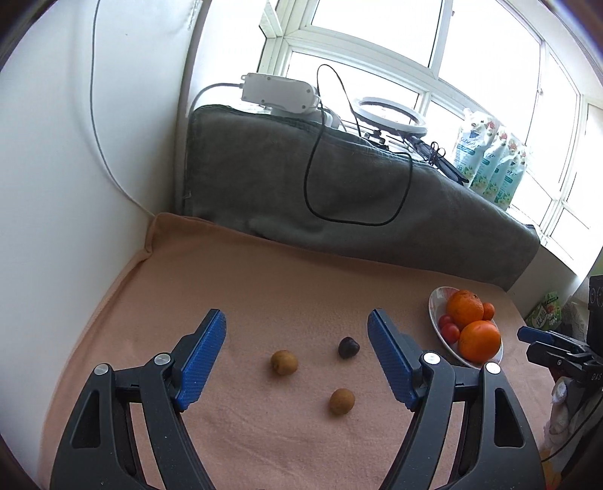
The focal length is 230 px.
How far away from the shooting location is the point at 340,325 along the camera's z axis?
11.26 inches

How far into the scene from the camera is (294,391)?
0.661ft

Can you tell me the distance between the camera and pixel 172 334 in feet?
0.700

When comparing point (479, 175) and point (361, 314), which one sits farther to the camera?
point (479, 175)

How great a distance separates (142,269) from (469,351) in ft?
1.558

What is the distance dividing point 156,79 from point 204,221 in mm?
224

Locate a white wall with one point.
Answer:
(57,189)

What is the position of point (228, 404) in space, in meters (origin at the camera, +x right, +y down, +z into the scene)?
(-0.064, 0.141, 0.172)

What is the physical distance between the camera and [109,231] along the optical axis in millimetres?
201

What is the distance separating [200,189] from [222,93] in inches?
6.58

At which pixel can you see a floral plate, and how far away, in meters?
[436,302], 0.332 meters

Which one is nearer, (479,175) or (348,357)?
(348,357)

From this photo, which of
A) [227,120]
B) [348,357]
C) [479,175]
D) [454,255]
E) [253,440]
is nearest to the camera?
[253,440]

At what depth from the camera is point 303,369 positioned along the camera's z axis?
225 mm

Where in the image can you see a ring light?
(392, 113)

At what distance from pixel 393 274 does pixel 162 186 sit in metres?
0.414

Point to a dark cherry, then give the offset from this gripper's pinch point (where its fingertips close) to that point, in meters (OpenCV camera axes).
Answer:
(348, 347), offset (0.058, 0.075, 0.113)

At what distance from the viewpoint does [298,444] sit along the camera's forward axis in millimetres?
153

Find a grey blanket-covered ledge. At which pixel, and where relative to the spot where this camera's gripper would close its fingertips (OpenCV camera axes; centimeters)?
(339, 196), offset (6.2, -11.4, 19.6)

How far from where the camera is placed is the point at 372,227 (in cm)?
34.7

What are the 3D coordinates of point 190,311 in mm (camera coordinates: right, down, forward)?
(-125, 71, 245)

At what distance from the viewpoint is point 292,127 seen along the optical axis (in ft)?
0.970
